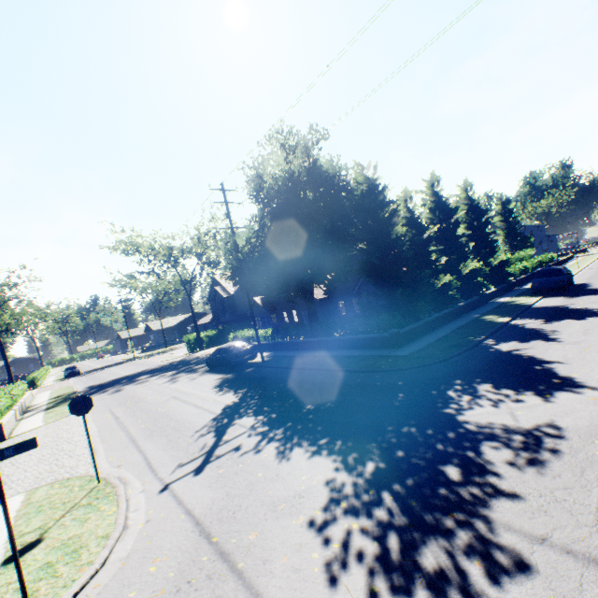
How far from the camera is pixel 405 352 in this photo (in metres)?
13.7

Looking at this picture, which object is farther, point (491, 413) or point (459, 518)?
point (491, 413)

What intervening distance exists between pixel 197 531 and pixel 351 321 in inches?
543

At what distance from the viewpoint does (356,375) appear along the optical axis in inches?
486

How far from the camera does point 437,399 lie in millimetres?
8211

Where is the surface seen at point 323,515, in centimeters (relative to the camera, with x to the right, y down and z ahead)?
(41, 354, 490)

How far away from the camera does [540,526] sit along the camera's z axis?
3.84 m

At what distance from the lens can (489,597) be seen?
3.17 m

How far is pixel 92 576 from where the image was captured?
15.5 ft

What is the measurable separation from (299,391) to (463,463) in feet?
23.9

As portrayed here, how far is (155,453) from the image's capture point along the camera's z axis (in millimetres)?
9047

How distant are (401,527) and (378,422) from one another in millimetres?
3402

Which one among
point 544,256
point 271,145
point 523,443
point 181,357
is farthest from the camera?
point 544,256

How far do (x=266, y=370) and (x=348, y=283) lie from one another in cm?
1527

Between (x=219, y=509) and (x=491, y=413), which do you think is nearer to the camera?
(x=219, y=509)

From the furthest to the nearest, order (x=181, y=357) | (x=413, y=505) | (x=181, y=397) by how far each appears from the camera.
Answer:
(x=181, y=357), (x=181, y=397), (x=413, y=505)

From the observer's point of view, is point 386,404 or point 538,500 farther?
point 386,404

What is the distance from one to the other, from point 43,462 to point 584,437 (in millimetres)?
15165

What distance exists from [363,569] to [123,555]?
4.07m

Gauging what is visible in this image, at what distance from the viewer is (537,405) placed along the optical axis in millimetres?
6695

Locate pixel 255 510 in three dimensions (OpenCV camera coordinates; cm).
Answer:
(-79, 382, 540)

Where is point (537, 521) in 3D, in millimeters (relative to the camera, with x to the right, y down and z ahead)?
(3124, 2916, 3912)

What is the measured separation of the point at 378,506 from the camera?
189 inches
